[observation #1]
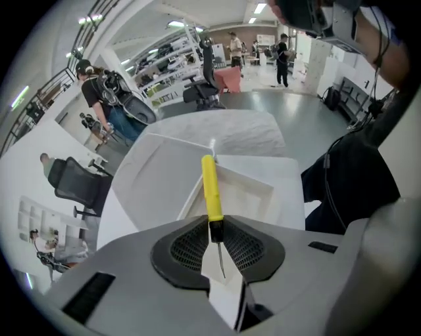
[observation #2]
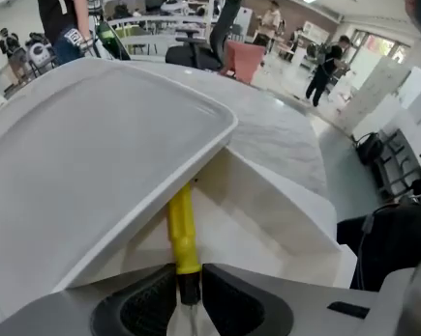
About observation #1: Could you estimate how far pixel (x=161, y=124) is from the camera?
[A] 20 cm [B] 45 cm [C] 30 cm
B
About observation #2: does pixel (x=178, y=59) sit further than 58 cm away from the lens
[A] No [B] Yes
B
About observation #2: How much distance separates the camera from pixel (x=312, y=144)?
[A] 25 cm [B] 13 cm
A
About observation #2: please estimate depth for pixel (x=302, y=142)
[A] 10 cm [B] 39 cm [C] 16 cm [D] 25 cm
D
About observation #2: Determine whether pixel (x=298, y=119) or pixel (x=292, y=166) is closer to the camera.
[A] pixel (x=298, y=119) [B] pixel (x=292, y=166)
B
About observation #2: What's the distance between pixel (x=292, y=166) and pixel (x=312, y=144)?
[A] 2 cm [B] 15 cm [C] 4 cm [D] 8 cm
D
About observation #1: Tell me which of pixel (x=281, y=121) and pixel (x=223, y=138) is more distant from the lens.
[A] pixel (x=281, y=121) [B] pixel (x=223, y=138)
A
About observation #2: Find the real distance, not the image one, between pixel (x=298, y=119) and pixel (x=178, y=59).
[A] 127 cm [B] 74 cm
A
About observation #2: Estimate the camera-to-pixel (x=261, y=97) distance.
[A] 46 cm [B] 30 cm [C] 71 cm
B
